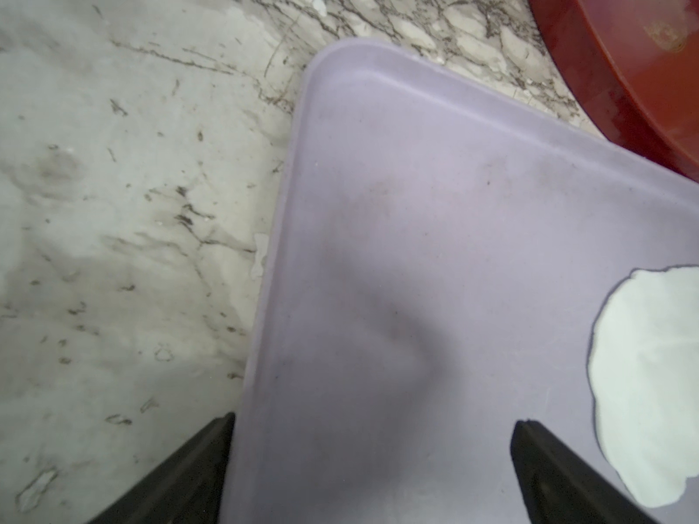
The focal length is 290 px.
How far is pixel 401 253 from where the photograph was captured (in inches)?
4.94

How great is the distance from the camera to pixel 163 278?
104mm

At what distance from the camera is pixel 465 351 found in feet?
0.41

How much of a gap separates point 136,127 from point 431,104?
0.12 m

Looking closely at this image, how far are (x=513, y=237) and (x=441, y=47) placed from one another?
0.331 ft

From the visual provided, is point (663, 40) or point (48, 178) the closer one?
point (48, 178)

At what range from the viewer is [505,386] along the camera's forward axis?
0.13 m

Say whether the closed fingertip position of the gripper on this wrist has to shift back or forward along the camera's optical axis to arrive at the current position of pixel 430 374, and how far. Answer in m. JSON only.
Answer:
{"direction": "forward", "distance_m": 0.026}

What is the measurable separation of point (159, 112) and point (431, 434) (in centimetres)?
15.4

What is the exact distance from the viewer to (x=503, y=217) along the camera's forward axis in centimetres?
14.0

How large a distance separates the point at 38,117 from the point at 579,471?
18.2 cm

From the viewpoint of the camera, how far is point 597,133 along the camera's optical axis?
17.4 cm

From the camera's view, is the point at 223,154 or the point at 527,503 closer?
the point at 527,503

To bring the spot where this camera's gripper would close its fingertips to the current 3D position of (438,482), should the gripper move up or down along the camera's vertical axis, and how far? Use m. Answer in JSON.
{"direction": "down", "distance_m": 0.031}

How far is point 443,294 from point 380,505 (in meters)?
0.08

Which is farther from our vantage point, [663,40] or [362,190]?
[663,40]

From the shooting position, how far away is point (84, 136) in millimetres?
106

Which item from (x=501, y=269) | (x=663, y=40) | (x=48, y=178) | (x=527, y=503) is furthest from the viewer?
(x=663, y=40)

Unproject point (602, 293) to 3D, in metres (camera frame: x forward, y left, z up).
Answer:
(0.146, -0.136, -0.016)

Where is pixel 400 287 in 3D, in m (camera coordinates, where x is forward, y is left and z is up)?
(0.123, -0.022, -0.010)

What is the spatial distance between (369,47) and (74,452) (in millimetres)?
170

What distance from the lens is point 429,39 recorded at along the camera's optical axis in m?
0.15

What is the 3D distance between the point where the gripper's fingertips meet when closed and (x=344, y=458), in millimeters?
24

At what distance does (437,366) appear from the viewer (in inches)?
4.78

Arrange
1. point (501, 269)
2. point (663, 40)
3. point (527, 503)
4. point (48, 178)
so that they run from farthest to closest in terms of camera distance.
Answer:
point (663, 40) → point (501, 269) → point (48, 178) → point (527, 503)

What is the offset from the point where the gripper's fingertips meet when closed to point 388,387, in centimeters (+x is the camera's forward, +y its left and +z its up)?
(2.2, -0.8, 0.5)

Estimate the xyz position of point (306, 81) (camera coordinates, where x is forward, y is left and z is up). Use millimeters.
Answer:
(118, 16, 66)
